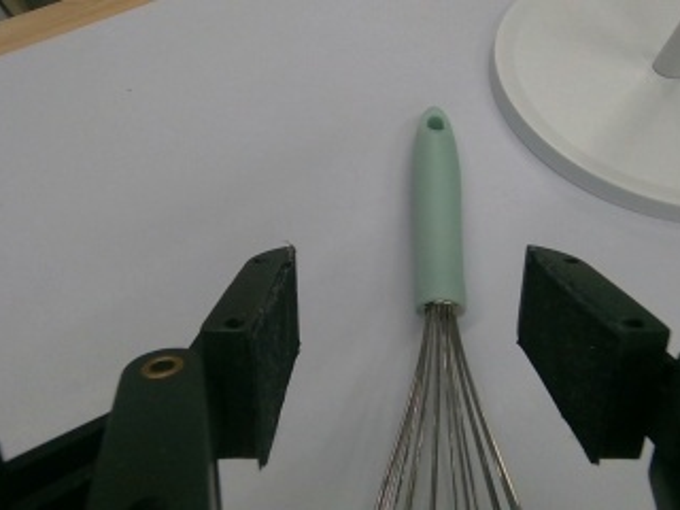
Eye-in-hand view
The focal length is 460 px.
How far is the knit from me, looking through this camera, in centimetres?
No knit in view
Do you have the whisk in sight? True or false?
True
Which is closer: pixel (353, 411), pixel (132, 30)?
Pixel (353, 411)
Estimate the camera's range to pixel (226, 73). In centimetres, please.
29.4 cm
